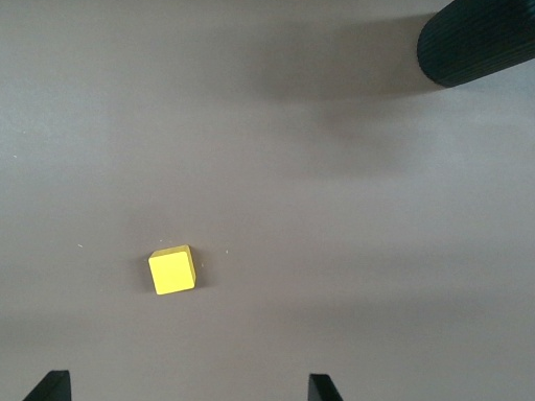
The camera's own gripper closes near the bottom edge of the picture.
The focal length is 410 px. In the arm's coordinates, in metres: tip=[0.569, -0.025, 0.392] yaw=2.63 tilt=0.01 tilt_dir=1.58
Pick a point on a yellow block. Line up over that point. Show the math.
Yellow block: at (171, 266)
Spot straight below the gripper: (208, 244)
Gap right in the image ≈ -0.045 m
Gap up in the image ≈ -0.020 m
Image right, in the arm's axes = (cos(yaw), sin(yaw)) = (cos(2.63), sin(2.63)) = (-0.872, 0.490)
Image up, in the arm's axes = (-sin(yaw), cos(yaw)) = (-0.490, -0.872)
Move = gap right * image right + gap up * image up = -0.045 * (-0.872, 0.490) + (-0.020) * (-0.490, -0.872) = (0.049, -0.005) m
Goal = tip + move = (0.569, -0.025) + (0.049, -0.005) = (0.618, -0.030) m
Distance to move = sqrt(0.049^2 + (-0.005)^2) = 0.049 m
Already lined up (within 0.02 m)? 0.049 >= 0.02, so no
